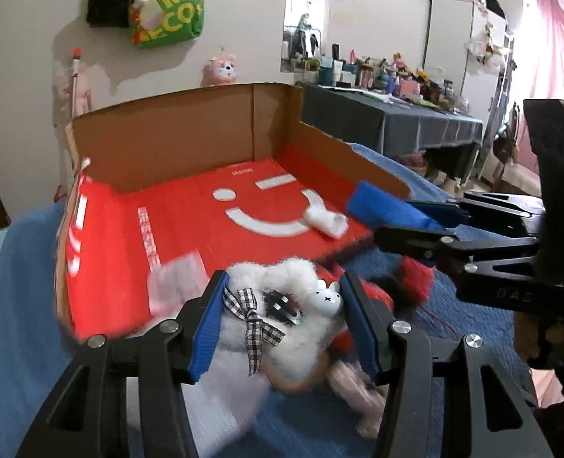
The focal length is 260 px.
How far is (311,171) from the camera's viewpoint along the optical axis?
400 millimetres

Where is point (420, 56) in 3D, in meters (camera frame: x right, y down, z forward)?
(1.151, -1.399, 1.531)

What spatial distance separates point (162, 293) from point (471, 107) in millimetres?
2234

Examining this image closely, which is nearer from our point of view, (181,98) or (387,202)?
(387,202)

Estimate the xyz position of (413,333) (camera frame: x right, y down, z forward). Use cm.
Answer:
(4.2, 3.4, 7.0)

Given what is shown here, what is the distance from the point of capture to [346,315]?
105 mm

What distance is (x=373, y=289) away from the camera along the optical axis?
17.9 cm

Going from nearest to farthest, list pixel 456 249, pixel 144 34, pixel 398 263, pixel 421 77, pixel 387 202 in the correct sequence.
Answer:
pixel 456 249 < pixel 387 202 < pixel 398 263 < pixel 144 34 < pixel 421 77

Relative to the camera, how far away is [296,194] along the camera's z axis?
0.368 meters

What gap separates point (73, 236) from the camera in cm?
20.0

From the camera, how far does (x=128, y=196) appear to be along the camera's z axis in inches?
13.22

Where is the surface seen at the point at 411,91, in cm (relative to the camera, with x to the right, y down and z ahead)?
(82.7, -85.5, 131.3)

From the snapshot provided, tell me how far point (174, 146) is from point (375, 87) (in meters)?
1.429

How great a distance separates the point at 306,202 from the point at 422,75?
181.7 centimetres

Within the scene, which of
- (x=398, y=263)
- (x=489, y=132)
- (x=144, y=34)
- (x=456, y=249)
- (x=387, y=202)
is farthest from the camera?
(x=489, y=132)

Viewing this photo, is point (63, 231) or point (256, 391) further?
point (63, 231)

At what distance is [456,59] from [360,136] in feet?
4.513

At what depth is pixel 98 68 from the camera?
756mm

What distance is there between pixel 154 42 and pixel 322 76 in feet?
2.776

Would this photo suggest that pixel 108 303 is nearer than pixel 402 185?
Yes

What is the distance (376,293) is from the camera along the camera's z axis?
0.575 ft

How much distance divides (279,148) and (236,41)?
97.1 cm

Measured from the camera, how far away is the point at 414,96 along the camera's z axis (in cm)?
121.5
